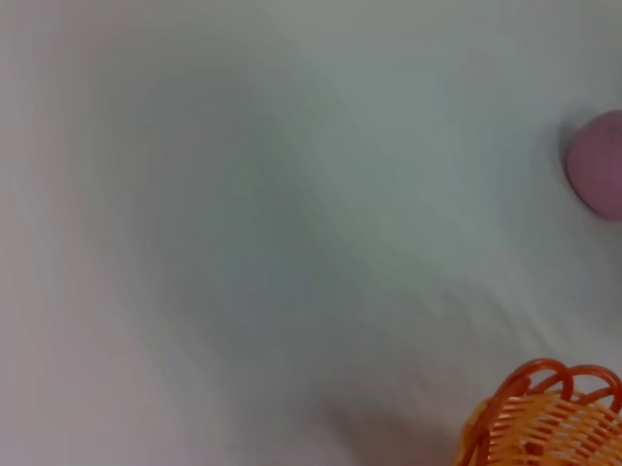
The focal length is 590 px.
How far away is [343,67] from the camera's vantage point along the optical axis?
29.3cm

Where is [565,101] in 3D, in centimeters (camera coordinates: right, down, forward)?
(16.2, -8.4, 37.3)

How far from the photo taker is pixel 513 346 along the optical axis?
28.3cm

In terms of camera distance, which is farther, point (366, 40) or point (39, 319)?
point (366, 40)

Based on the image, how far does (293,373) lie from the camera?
22.5 centimetres

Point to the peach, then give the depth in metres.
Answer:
(601, 165), 0.320 metres

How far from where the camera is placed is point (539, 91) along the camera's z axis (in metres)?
0.363

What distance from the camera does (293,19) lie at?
288mm

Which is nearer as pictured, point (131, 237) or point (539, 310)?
point (131, 237)

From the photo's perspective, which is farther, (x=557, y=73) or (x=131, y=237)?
(x=557, y=73)

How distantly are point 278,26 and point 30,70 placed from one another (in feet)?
0.377

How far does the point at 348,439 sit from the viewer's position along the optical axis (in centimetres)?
22.7

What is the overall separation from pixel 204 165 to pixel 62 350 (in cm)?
8.8

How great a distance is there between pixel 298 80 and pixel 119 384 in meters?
0.158

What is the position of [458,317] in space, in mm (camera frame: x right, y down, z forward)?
(71, 38, 273)

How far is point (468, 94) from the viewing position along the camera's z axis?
0.331 meters

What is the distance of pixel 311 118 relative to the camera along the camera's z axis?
27.2cm

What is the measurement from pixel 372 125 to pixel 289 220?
0.244ft
